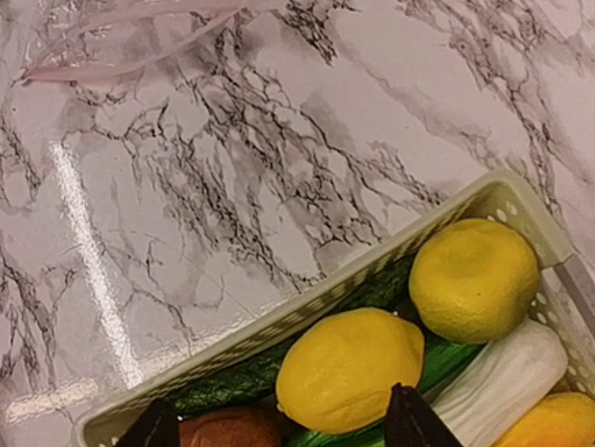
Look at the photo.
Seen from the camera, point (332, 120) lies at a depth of 13.5 in.
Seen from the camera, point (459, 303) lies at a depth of 9.1 in.
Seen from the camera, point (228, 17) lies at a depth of 14.5 in.
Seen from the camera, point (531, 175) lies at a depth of 12.6 in.
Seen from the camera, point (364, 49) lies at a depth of 13.8 in.
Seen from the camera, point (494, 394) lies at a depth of 9.5 in.
